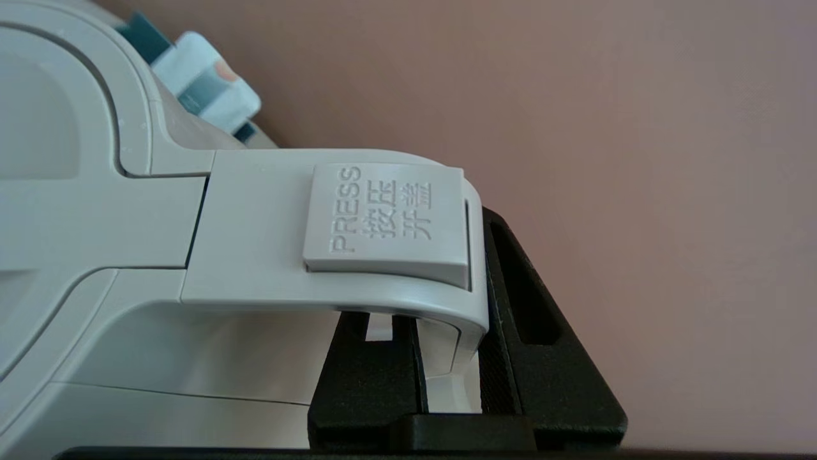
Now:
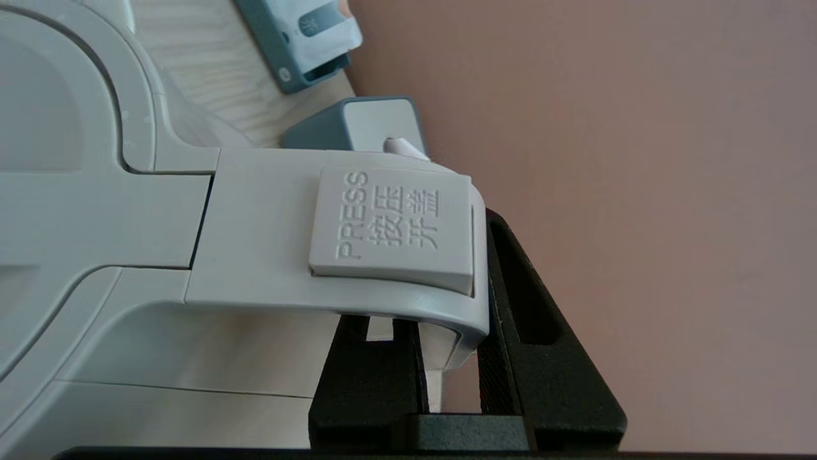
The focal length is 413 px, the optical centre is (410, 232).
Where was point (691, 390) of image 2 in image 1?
[770, 379]
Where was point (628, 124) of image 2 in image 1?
[614, 109]
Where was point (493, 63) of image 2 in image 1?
[427, 79]
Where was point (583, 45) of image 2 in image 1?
[530, 29]
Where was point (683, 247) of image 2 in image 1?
[722, 232]
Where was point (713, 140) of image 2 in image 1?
[731, 103]
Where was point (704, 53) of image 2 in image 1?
out of view
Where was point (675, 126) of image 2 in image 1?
[676, 98]
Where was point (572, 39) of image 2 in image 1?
[514, 26]
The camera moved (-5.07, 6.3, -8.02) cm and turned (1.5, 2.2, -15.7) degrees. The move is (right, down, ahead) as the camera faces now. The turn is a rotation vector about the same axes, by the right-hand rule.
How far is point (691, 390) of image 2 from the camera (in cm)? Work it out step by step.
Same point in image 1: (770, 379)
Lens distortion: small
Corrected for the turn = (770, 379) rotated by (-1.5, -2.2, 15.7) degrees = (694, 475)
Shift in y = 475 - 390 = 85 px
Pixels from centre = 475 - 232 = 243 px
Depth = (focal length * move down - pixels from centre * move ahead) / shift = (413 * 6.3 - 243 * (-8.02)) / 85 = (2601.9 - (-1948.86)) / 85 = 4550.76 / 85 = 53.5 cm
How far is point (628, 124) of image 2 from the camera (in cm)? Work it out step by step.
Same point in image 1: (614, 109)
Lens distortion: small
Corrected for the turn = (614, 109) rotated by (-1.5, -2.2, 15.7) degrees = (617, 179)
Shift in y = 179 - 124 = 55 px
Pixels from centre = 179 - 232 = -53 px
Depth = (focal length * move down - pixels from centre * move ahead) / shift = (413 * 6.3 - (-53) * (-8.02)) / 55 = (2601.9 - 425.06) / 55 = 2176.84 / 55 = 39.6 cm
